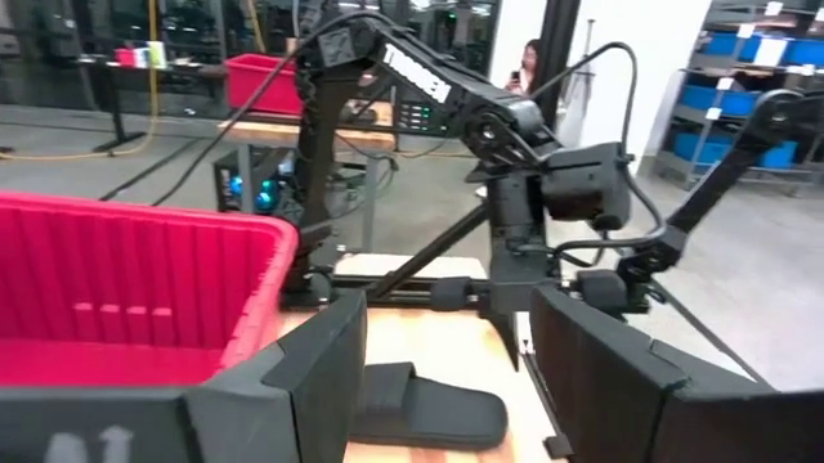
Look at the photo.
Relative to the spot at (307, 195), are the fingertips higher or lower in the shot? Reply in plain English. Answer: In the shot, the fingertips appear lower than the spot at (307, 195).
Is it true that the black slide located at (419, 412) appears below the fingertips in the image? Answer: Yes.
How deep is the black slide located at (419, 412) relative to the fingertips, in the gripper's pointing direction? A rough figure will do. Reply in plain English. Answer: Looking down the gripper's axis, the fingertips are behind the black slide located at (419, 412) by 30 centimeters.
